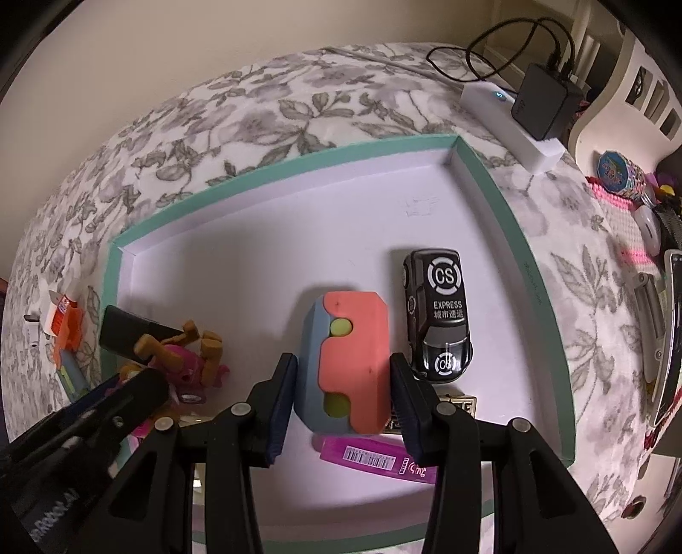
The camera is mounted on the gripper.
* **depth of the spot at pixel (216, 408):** 13.7 cm
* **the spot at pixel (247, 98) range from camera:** 23.1 cm
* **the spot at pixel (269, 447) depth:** 6.5 cm
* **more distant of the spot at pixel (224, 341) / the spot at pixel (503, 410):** the spot at pixel (224, 341)
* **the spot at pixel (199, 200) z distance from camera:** 15.7 cm
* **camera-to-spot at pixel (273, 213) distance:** 17.1 cm
